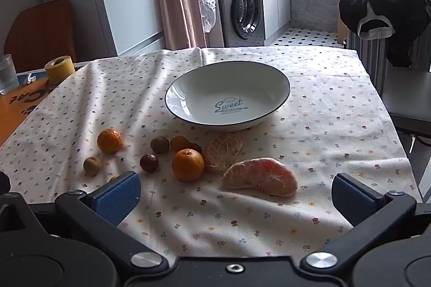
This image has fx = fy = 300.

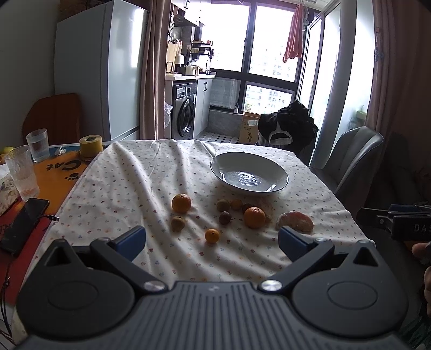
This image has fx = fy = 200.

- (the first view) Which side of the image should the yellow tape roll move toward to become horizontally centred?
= right
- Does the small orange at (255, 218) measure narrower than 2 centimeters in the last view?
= no
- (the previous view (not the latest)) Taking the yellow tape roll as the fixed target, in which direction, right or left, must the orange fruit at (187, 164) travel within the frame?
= left
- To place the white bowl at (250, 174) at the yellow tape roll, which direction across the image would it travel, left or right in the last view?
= left
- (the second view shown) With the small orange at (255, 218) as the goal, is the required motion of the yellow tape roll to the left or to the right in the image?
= right
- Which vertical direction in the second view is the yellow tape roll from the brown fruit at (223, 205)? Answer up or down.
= up
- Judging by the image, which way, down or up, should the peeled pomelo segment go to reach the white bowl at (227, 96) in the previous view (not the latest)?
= up
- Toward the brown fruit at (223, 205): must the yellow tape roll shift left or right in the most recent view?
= right
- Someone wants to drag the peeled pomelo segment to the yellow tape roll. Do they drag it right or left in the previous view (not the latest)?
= left
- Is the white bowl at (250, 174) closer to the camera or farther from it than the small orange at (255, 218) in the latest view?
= farther
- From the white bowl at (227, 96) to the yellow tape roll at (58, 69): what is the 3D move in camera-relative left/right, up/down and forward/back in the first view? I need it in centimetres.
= 42.5 to the left, 7.4 up, 14.0 forward
